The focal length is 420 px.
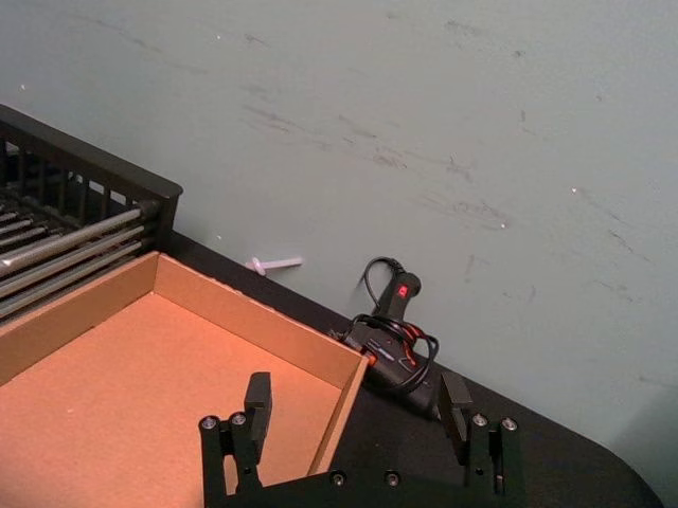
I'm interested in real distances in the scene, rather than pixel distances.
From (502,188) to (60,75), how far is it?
48.8 centimetres

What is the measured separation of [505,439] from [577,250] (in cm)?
25.9

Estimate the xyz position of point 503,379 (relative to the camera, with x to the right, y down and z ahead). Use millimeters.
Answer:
(162, 119, 415)

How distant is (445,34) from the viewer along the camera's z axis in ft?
1.08

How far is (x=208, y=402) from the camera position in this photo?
0.940ft

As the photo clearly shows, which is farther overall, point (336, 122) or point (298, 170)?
point (298, 170)

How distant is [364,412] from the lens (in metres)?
0.33

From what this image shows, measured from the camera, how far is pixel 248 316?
346 millimetres

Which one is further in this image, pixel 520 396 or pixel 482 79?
pixel 520 396

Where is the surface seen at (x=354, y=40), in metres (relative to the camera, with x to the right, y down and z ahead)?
(0.011, -0.186, 0.352)

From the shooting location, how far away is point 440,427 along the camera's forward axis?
346 millimetres

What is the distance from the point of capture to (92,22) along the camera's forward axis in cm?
42.8

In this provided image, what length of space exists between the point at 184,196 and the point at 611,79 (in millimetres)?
411

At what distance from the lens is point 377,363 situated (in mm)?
341

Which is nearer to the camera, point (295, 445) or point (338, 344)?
point (295, 445)

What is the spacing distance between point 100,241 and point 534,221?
0.34m

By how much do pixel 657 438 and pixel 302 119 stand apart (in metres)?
0.45

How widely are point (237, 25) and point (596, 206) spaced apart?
13.81 inches

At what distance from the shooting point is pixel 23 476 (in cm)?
21.1

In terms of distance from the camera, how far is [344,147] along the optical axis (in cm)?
38.5

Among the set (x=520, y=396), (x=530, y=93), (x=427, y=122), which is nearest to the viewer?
(x=530, y=93)

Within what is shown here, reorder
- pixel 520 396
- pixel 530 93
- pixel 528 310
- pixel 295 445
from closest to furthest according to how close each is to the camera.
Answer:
pixel 295 445 < pixel 530 93 < pixel 528 310 < pixel 520 396

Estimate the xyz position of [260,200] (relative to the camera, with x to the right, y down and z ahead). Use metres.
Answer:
(-0.085, -0.062, 0.434)
